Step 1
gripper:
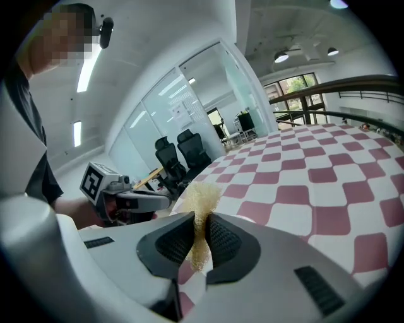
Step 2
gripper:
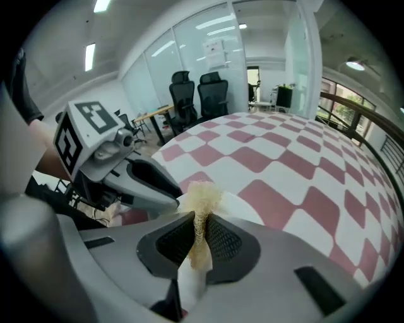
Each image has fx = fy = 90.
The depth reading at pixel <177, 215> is 0.09 m.
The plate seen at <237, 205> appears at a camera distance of 0.12 m.
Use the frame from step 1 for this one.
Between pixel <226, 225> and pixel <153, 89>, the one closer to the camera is pixel <226, 225>.
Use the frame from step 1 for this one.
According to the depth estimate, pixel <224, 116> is 4.28 m from the camera.
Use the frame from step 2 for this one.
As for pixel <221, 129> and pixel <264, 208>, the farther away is pixel <221, 129>.
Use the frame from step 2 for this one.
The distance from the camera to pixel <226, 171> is 0.19 m.
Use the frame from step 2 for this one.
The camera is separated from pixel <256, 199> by 0.13 m.
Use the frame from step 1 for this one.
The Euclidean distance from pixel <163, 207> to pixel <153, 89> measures 2.33 m.
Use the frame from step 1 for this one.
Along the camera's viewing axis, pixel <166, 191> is 2.50 m out.
